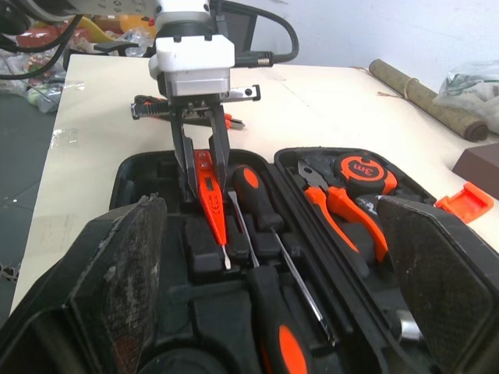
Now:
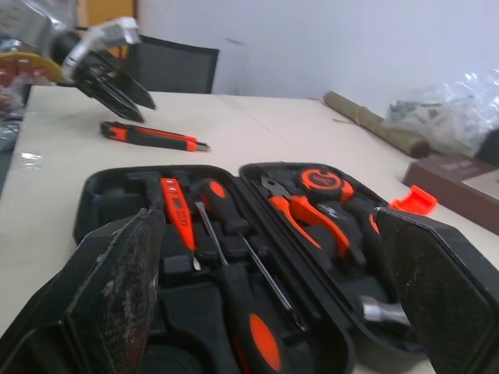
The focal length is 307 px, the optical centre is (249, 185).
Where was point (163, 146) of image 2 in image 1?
[197, 124]
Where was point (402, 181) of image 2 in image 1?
[454, 170]
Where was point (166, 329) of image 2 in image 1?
[194, 335]
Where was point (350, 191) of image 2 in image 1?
[394, 183]
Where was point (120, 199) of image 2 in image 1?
[153, 187]
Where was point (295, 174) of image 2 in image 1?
[334, 162]
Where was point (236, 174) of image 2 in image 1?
[271, 160]
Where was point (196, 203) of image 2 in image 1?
[229, 193]
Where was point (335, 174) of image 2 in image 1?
[378, 162]
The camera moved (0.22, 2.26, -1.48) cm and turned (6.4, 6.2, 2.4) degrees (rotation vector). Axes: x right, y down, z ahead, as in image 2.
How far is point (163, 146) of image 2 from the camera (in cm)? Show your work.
Match in image 1: (197, 124)
Lens distortion: small
With the camera's turn undone = (197, 124) rotated by (-6.4, -6.2, -2.4) degrees = (161, 161)
Shift in y = 161 − 146 = 15 px
Pixels from centre = 161 − 185 = -24 px
Depth = (focal length × move down − pixels from centre × move ahead) ÷ shift = (307 × 2.26 − (-24) × (-1.48)) ÷ 15 = (693.82 − 35.52) ÷ 15 = 658.3 ÷ 15 = 43.9 cm
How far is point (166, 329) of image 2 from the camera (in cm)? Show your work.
Match in image 1: (194, 335)
Lens distortion: small
With the camera's turn undone = (194, 335) rotated by (-6.4, -6.2, -2.4) degrees = (162, 388)
Shift in y = 388 − 329 = 59 px
Pixels from centre = 388 − 185 = 203 px
Depth = (focal length × move down − pixels from centre × move ahead) ÷ shift = (307 × 2.26 − 203 × (-1.48)) ÷ 59 = (693.82 − (-300.44)) ÷ 59 = 994.26 ÷ 59 = 16.9 cm
